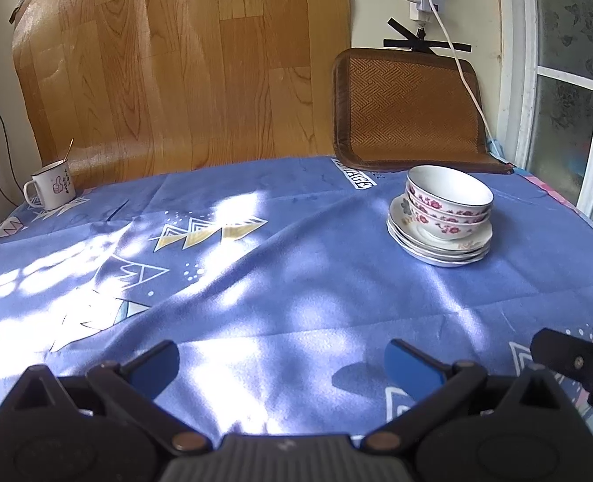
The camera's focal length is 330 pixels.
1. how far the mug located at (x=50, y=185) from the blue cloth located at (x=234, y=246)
It comes to 472 millimeters.
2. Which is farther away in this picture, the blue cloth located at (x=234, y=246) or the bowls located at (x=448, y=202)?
The blue cloth, it's more distant.
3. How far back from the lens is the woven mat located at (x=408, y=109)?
I'd say 649 millimeters.
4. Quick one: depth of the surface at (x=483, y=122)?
Its depth is about 666 millimeters.
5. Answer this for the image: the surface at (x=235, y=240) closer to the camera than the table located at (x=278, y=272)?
No.
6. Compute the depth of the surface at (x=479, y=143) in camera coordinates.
About 685 millimeters from the camera.
